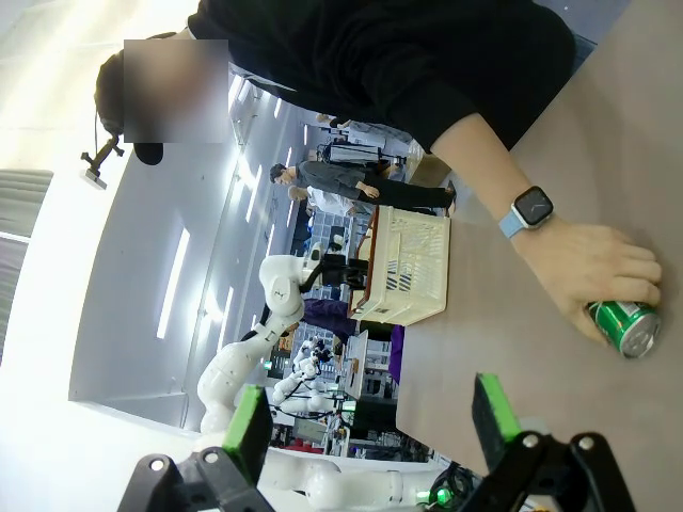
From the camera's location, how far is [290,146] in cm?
535.1

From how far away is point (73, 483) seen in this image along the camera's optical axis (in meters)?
1.53

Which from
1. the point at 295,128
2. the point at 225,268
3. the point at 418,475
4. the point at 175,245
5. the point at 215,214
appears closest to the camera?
the point at 418,475

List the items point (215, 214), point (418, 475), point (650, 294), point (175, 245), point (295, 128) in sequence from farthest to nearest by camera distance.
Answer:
point (295, 128)
point (215, 214)
point (175, 245)
point (418, 475)
point (650, 294)

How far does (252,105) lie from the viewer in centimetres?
413.5

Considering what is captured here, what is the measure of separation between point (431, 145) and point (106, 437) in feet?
6.97

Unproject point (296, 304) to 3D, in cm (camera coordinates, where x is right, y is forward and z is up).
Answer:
(-12.3, 102.1, -10.8)

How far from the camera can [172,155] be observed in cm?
271.9

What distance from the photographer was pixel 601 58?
15.03 inches

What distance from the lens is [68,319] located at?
1.86m

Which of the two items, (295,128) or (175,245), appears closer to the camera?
(175,245)

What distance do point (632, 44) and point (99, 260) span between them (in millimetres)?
2546

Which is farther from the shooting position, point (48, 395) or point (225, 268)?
point (225, 268)

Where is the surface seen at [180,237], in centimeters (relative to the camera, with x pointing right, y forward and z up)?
(-141.9, 317.7, 23.6)

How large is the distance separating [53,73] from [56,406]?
2.50 metres

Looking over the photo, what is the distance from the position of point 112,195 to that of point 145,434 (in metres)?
1.44

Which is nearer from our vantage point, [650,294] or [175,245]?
[650,294]

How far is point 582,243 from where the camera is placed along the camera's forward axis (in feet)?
1.09

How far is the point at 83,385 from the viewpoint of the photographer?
1.92 meters

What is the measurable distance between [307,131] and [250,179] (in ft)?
4.46

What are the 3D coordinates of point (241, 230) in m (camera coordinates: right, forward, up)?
(-1.269, 4.736, 0.420)

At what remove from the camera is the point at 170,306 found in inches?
123.58

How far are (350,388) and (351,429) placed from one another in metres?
0.42
